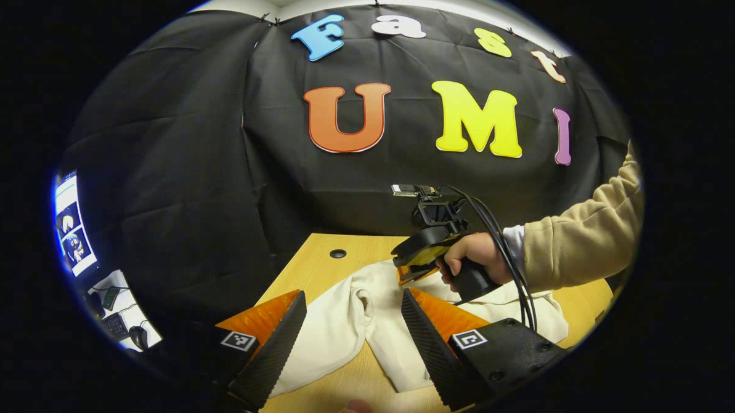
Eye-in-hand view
Q1. What's the 3D distance the spot at pixel (x=334, y=253) to the spot at pixel (x=244, y=300)? Reply in plain English.
A1. It comes to 0.571 meters.

Q2. Roughly how far is the spot at pixel (x=419, y=132) from the spot at pixel (x=393, y=141) in the actual scene? Reply in plain English.
A2. Straight line: 0.092 meters.

Q3. Estimate the real-world distance between the spot at pixel (x=464, y=85) and the spot at pixel (x=368, y=261). Reply in plain English.
A3. 0.730 meters

Q4. Distance from camera: which is greater, the spot at pixel (x=368, y=261) or the spot at pixel (x=356, y=191)? Reply in plain English.
A4. The spot at pixel (x=356, y=191) is more distant.

Q5. Figure out the depth difference between the spot at pixel (x=244, y=300) and the closer spot at pixel (x=419, y=132)
Reply in plain English.
A5. Depth difference is 0.103 meters.

